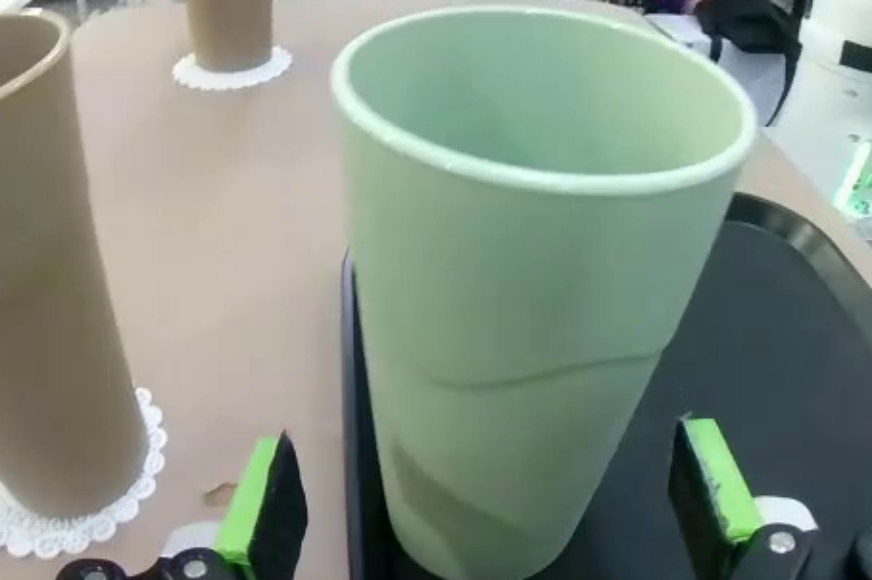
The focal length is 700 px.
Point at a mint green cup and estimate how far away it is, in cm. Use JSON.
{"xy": [561, 212], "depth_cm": 10.6}
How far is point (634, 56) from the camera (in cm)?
16.8
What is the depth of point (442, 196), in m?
0.111
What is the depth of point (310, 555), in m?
0.210
